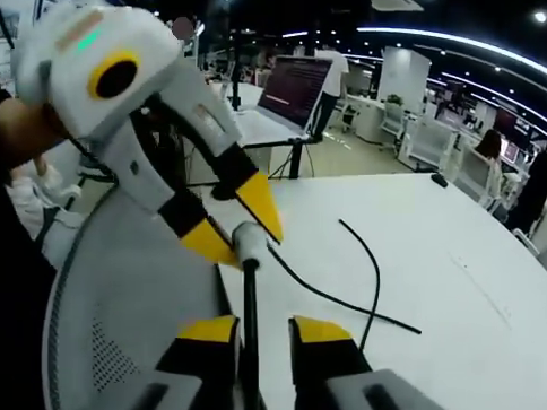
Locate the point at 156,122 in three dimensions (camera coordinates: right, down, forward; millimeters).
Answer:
(-76, -55, 136)

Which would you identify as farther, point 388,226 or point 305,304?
point 388,226

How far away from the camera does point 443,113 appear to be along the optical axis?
2.991 metres

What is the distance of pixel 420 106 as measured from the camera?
496.2 centimetres

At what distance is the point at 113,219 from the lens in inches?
7.81

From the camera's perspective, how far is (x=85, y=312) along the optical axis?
0.116m

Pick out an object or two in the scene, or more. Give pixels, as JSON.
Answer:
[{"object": "cable", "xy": [248, 295]}]

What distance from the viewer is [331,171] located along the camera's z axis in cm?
294.6

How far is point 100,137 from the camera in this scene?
104 millimetres

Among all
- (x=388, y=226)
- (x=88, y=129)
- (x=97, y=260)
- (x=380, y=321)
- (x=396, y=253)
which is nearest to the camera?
(x=88, y=129)

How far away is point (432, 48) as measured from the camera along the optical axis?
3883 mm

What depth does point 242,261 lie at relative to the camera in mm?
131

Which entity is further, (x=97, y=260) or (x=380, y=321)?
(x=380, y=321)

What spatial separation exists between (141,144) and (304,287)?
36.0cm

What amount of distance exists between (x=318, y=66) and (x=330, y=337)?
71.1cm

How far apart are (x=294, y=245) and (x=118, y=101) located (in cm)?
44.3

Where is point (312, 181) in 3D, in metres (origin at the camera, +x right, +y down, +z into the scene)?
(0.126, -0.077, 0.764)

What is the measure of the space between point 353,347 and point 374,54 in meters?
7.155
